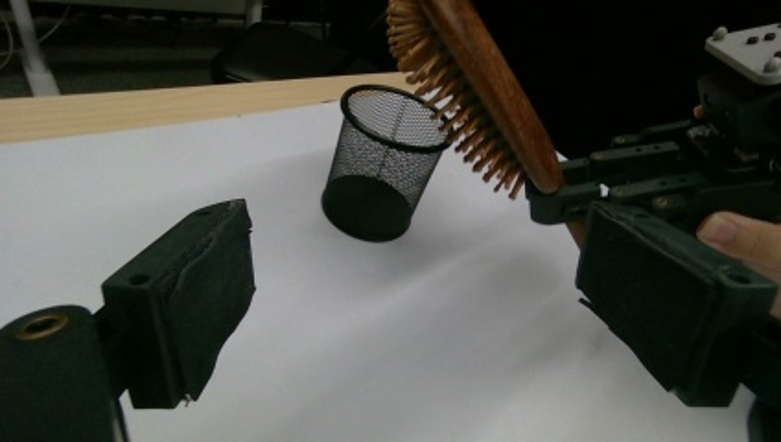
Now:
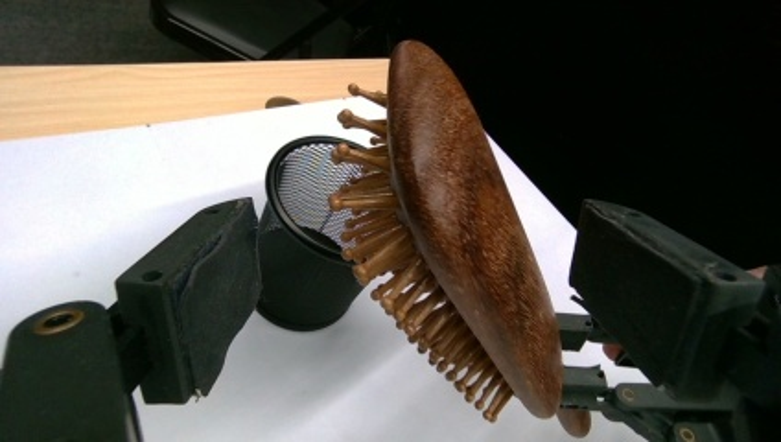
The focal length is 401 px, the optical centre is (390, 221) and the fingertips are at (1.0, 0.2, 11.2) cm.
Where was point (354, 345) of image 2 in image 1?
[419, 251]
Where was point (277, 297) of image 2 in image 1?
[349, 216]
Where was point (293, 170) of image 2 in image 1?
[358, 110]
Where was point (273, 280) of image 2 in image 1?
[345, 205]
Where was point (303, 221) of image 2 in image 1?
[362, 170]
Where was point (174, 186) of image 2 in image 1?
[263, 152]
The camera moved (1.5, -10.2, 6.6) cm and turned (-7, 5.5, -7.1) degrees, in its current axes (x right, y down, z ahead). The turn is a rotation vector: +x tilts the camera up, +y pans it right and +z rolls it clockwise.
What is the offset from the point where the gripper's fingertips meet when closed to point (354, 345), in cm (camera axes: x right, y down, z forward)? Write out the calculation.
Match in image 1: (419, 251)
Lens distortion: small
Corrected for the turn = (419, 251) rotated by (7, -5.5, 7.1) degrees = (380, 203)
Shift in y = 203 − 345 = -142 px
Pixels from centre = 203 − 221 = -18 px
Depth = (focal length × move down − pixels from centre × move ahead) ÷ shift = (401 × (-10.2) − (-18) × 6.6) ÷ (-142) = (-4090.2 − (-118.8)) ÷ (-142) = -3971.4 ÷ (-142) = 28.0 cm
Right of the camera = (x − centre x) × depth ÷ focal length = (354 − 390) × 28.0 ÷ 401 = -2.5 cm
Down from the camera = (y − centre y) × depth ÷ focal length = (345 − 221) × 28.0 ÷ 401 = 8.7 cm
From the fingertips = (right, down, depth) − fingertips = (-2.5, 8.7, 28.0) − (1.0, 0.2, 11.2) = (-3.5, 8.5, 16.8) cm
Between the fingers? no
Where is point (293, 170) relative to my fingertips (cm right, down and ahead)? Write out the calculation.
Match in image 1: (358, 110)
Lens distortion: small
Corrected for the turn = (358, 110) rotated by (7, -5.5, 7.1) degrees = (335, 48)
Shift in y = 48 − 170 = -122 px
Pixels from centre = 48 − 221 = -173 px
Depth = (focal length × move down − pixels from centre × move ahead) ÷ shift = (401 × (-10.2) − (-173) × 6.6) ÷ (-122) = (-4090.2 − (-1141.8)) ÷ (-122) = -2948.4 ÷ (-122) = 24.2 cm
Right of the camera = (x − centre x) × depth ÷ focal length = (293 − 390) × 24.2 ÷ 401 = -5.9 cm
Down from the camera = (y − centre y) × depth ÷ focal length = (170 − 221) × 24.2 ÷ 401 = -3.1 cm
From the fingertips = (right, down, depth) − fingertips = (-5.9, -3.1, 24.2) − (1.0, 0.2, 11.2) = (-6.9, -3.3, 13.0) cm
Between the fingers? no
